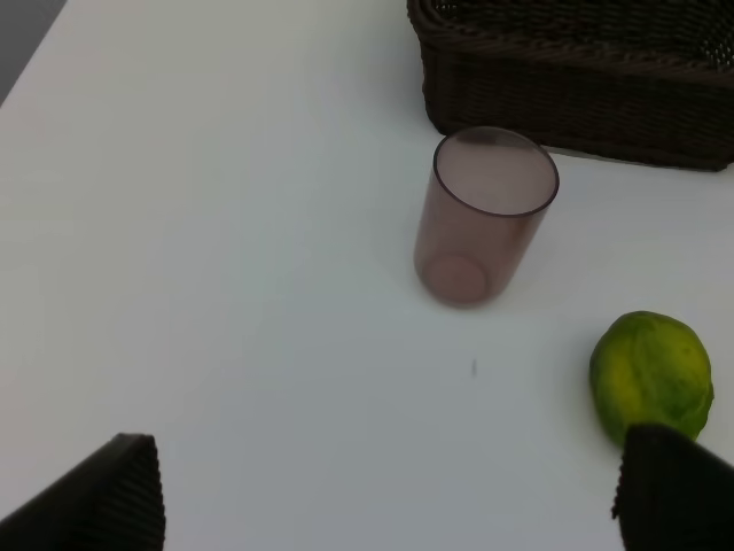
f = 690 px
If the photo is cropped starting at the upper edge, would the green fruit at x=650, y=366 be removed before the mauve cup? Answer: no
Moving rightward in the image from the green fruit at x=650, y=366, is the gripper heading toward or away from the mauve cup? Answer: away from
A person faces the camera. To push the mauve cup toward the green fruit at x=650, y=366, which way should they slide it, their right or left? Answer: left
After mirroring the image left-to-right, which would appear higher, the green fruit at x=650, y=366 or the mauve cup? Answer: the mauve cup
